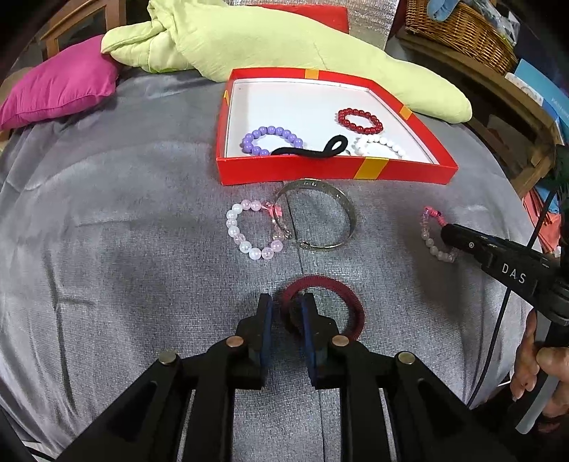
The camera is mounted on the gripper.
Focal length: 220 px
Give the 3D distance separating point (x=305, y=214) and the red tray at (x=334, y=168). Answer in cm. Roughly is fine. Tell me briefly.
I'd say 5 cm.
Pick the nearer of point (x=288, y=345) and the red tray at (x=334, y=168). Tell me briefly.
Point (x=288, y=345) is nearer the lens.
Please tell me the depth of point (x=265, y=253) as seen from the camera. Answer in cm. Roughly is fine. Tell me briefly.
I'd say 14 cm.
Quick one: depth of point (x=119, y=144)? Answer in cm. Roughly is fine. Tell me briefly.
It's 20 cm away.
